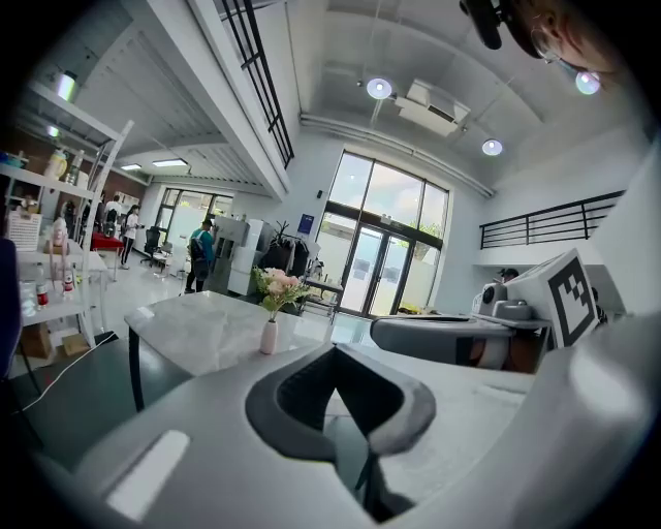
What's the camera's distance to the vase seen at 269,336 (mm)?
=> That's 505 mm.
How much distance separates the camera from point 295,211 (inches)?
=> Approximately 142 in.
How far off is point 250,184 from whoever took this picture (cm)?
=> Close to 350 cm.
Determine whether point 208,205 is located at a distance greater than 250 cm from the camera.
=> yes
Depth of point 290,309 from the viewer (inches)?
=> Point 290,309 sits about 121 in away.
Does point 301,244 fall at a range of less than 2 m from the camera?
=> no
